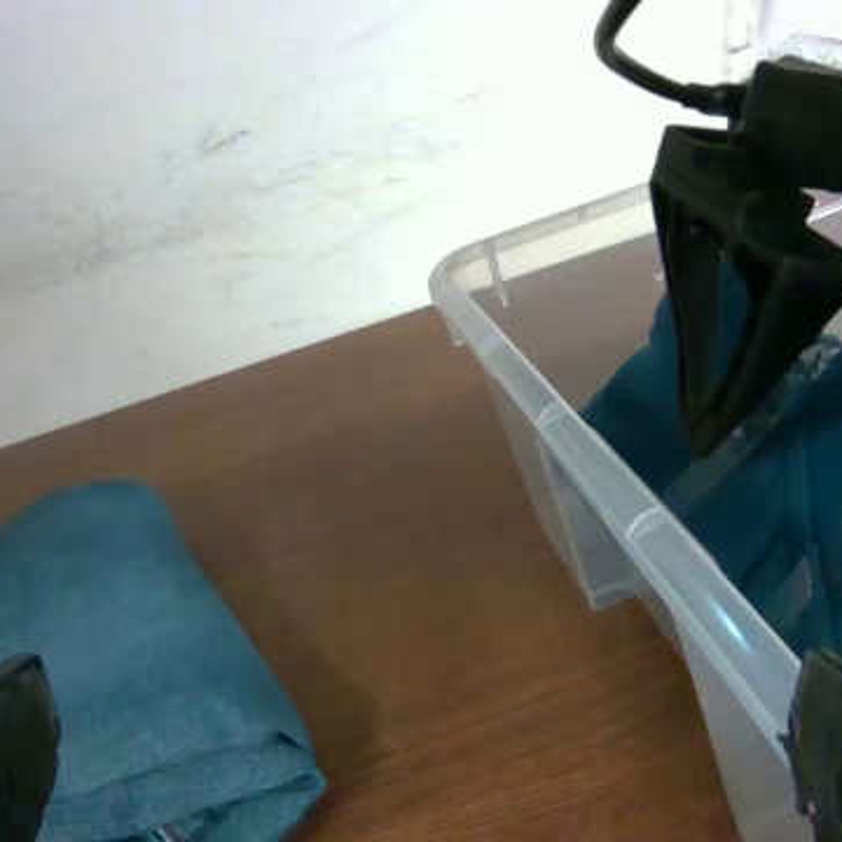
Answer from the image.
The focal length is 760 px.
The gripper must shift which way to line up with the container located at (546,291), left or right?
right
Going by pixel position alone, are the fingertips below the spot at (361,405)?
Yes
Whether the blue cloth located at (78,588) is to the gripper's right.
No
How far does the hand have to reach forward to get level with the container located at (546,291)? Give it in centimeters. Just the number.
24.7
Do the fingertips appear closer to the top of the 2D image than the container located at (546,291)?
No
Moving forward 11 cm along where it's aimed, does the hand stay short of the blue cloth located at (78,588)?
Yes
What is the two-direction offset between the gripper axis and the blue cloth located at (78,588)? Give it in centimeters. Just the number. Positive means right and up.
(-15.5, -13.9)
